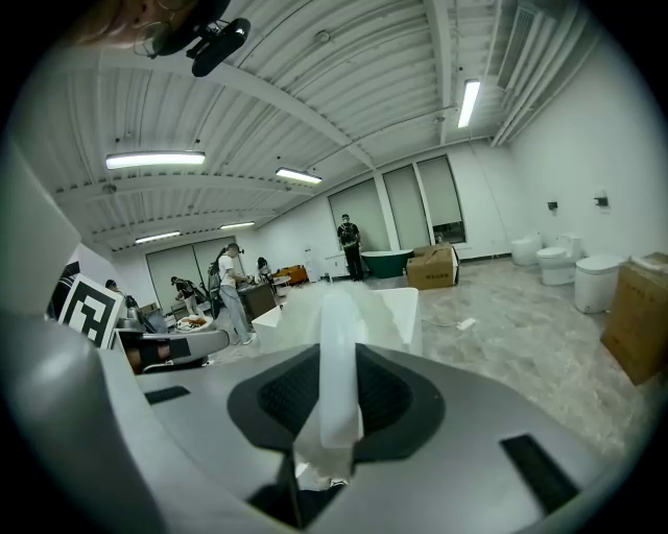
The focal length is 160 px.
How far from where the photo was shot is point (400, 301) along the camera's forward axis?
1323 mm

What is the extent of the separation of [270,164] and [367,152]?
2.052 metres

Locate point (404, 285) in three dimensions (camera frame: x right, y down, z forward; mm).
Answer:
(1246, 321, 2826)

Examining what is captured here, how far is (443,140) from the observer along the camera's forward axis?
2.294 metres

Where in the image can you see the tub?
(407, 304)

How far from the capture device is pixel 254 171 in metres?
2.535

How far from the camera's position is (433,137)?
2.478m

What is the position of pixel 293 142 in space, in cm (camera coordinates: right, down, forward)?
(-71.2, -202.9, 209.4)

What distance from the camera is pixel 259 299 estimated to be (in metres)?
2.393

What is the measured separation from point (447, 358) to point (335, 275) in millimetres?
3538

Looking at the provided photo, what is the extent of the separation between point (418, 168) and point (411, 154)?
1.225ft

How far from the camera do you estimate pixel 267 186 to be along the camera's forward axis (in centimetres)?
303.5

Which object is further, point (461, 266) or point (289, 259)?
point (289, 259)

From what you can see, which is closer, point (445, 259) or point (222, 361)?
point (222, 361)

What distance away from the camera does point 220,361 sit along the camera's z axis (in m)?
1.657

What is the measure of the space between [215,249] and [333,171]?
487.3 cm

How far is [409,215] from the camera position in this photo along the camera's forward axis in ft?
11.595

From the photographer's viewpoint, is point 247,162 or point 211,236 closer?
point 247,162
